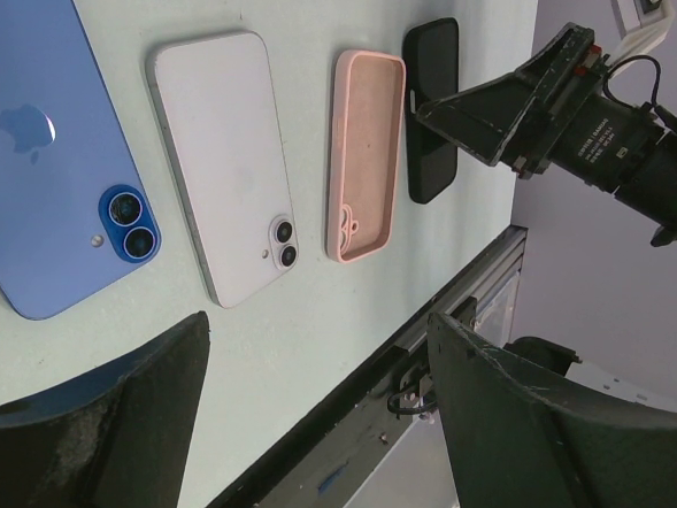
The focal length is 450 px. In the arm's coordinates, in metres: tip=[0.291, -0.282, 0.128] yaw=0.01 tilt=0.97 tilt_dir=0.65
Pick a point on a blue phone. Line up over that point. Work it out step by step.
Blue phone: pixel (31, 152)
Going straight down, the gripper lands at: (144, 255)
Error right in the image ~ -0.038 m
Error up in the image ~ 0.052 m
Image right, in the arm's axes = (cos(yaw), sin(yaw)) = (cos(0.01), sin(0.01)) = (1.000, 0.010)
Image up, in the arm's axes = (-sin(yaw), cos(yaw)) = (-0.010, 1.000)
Move = error right * image right + error up * image up = -0.038 * (1.000, 0.010) + 0.052 * (-0.010, 1.000) = (-0.039, 0.052) m
Target = tip + move = (0.291, -0.282) + (-0.039, 0.052) = (0.252, -0.230) m
Distance to move = sqrt((-0.039)**2 + 0.052**2) = 0.065 m
Lined up to begin with (within 0.02 m)? 0.065 >= 0.02, so no
